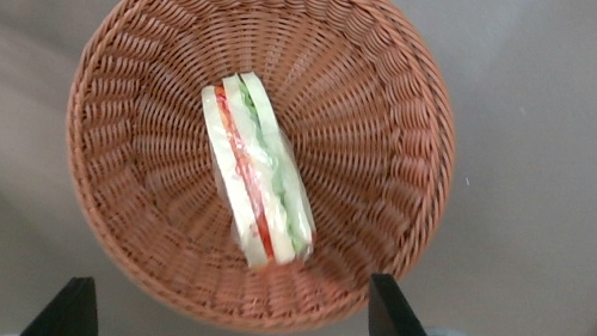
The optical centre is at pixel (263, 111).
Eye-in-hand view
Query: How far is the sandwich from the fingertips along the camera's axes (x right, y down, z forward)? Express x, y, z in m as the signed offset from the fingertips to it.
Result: [0.008, -0.012, 0.146]
